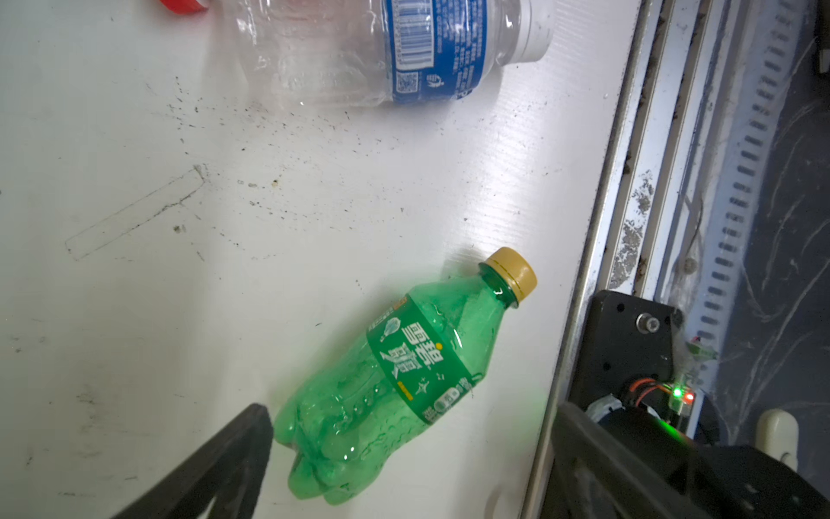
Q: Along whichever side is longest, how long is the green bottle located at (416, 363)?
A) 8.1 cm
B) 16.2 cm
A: B
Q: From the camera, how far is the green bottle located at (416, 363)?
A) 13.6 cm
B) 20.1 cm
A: A
